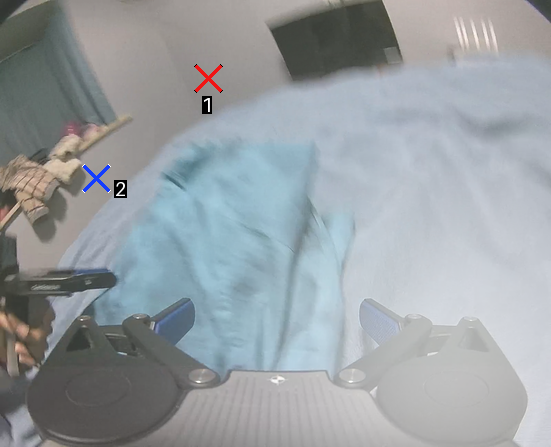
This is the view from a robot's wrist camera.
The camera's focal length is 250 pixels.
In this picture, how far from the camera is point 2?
That's 155 cm.

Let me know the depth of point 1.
Approximately 203 cm.

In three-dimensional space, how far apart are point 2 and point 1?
Roughly 137 cm in a straight line.

